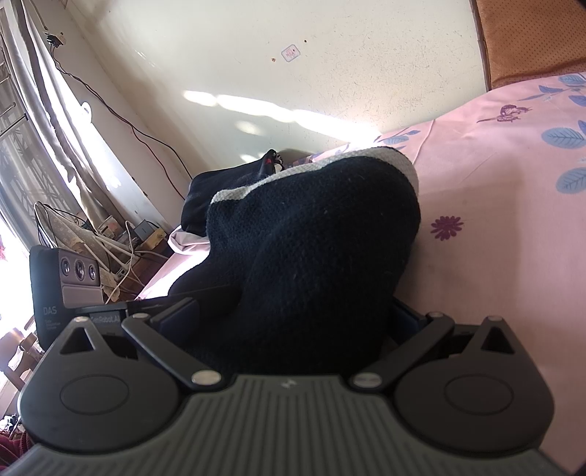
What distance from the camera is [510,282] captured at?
0.305ft

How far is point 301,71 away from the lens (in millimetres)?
368

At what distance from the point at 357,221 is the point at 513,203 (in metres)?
0.112

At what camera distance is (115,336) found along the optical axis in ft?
0.233

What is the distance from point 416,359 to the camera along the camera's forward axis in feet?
0.204

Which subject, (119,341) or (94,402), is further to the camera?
(119,341)

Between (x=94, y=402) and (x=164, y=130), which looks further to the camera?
(x=164, y=130)

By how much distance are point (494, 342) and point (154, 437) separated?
0.327 ft

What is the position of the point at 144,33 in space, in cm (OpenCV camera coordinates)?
(-32.6, -46.3, 41.3)

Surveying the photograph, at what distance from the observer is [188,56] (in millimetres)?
427

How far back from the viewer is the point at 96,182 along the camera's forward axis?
809mm

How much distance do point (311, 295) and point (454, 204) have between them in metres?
0.128

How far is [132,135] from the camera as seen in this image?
0.619 meters

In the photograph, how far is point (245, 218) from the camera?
0.473ft

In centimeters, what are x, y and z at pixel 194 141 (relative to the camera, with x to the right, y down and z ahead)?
(-23.3, -24.0, 60.9)

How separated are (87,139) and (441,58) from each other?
897mm

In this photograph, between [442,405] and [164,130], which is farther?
[164,130]

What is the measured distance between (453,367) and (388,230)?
0.062 m

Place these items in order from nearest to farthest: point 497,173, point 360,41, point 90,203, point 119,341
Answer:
point 119,341
point 497,173
point 360,41
point 90,203

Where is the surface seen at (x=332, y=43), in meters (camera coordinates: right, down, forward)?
(0.062, -0.280, 0.312)

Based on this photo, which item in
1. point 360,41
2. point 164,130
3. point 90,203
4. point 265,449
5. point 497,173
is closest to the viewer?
point 265,449

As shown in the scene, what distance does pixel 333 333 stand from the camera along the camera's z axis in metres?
0.092

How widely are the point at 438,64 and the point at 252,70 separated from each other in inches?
11.90
